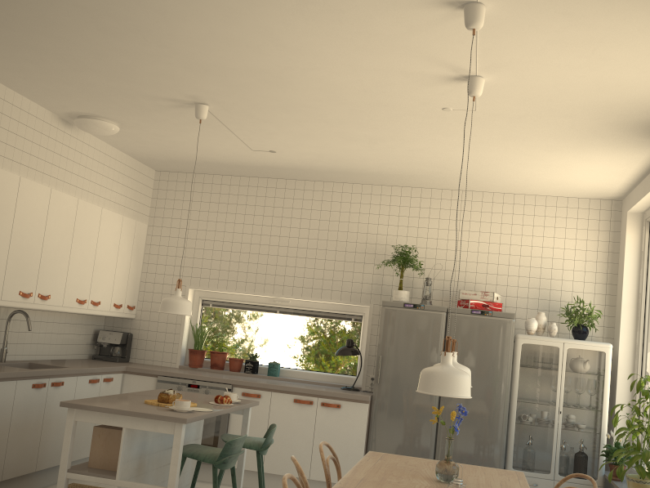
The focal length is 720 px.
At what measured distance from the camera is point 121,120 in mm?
5707

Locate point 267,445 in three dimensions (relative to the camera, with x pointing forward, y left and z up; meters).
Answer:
(4.83, 0.38, -1.35)

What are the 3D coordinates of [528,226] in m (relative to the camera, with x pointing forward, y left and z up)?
(6.68, -1.89, 0.17)

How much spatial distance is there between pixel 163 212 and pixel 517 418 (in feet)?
13.0

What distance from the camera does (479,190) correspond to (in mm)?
6762

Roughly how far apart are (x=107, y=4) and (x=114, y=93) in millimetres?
1495

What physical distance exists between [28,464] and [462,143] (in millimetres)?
3965

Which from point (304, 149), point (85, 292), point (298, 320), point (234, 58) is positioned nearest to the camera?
point (234, 58)

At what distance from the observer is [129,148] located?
6.63 m

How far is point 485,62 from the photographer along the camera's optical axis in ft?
12.4

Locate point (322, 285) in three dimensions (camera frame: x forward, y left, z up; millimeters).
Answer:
(6992, 19, -403)

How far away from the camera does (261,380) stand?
6.68 m

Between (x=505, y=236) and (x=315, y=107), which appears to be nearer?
(x=315, y=107)

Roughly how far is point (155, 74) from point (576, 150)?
9.67ft

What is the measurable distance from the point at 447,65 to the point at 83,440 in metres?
4.33

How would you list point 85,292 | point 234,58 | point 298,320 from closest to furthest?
point 234,58
point 85,292
point 298,320

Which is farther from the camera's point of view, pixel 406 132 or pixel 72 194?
pixel 72 194

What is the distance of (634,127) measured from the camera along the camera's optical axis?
4527mm

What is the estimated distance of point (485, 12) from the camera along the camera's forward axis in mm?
3213

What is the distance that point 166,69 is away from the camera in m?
4.41

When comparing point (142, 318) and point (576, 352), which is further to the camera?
point (142, 318)

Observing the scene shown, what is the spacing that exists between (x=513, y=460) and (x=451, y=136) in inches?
109

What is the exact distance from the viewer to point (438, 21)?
336cm
